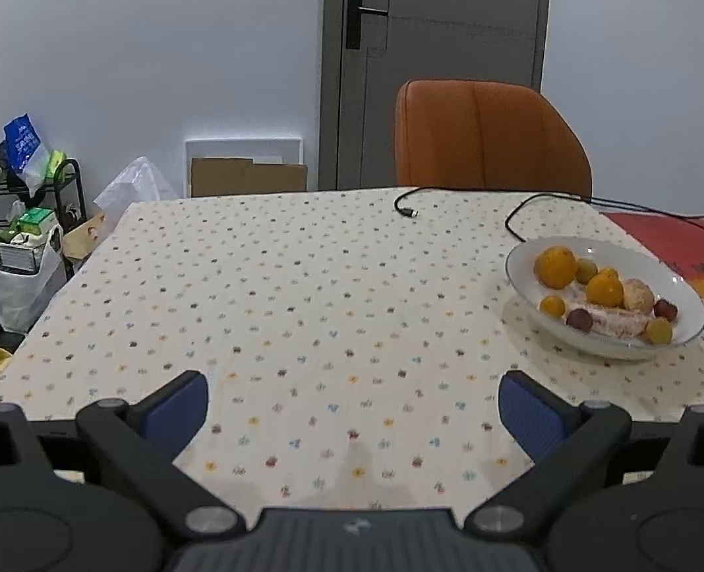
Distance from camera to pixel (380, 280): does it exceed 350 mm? Yes
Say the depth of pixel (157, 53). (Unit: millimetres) 1599 mm
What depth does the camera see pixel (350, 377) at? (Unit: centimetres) 36.0 cm
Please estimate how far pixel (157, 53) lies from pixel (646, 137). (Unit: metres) 1.712 m
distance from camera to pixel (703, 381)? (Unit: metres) 0.346 m
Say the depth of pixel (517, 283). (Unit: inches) 17.0 in
